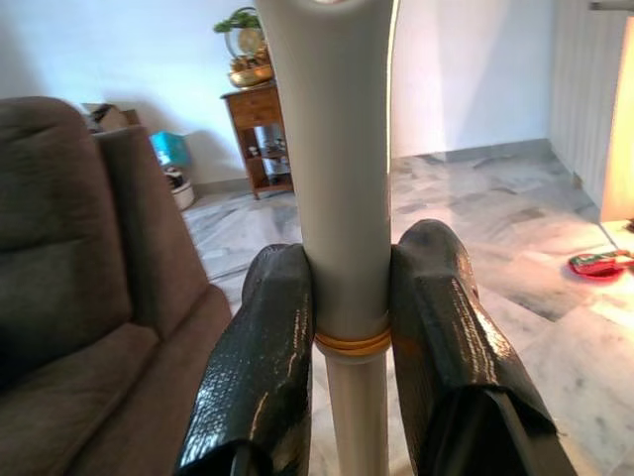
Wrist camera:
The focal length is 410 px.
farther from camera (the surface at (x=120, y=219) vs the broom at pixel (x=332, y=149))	The surface at (x=120, y=219).
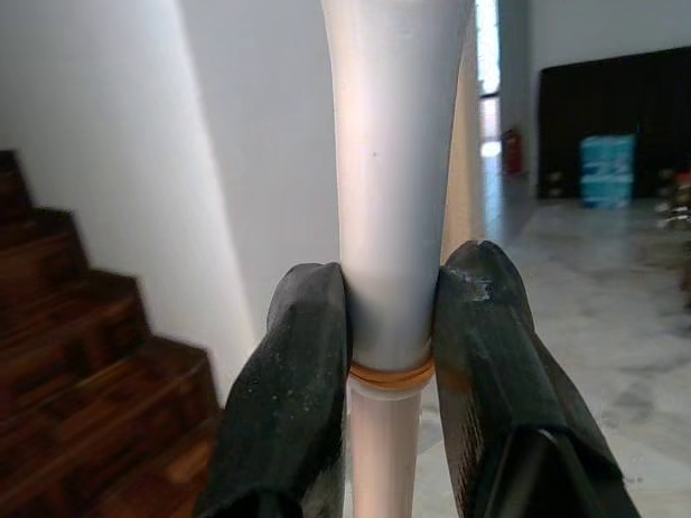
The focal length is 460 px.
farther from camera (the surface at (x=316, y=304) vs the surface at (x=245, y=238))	The surface at (x=245, y=238).
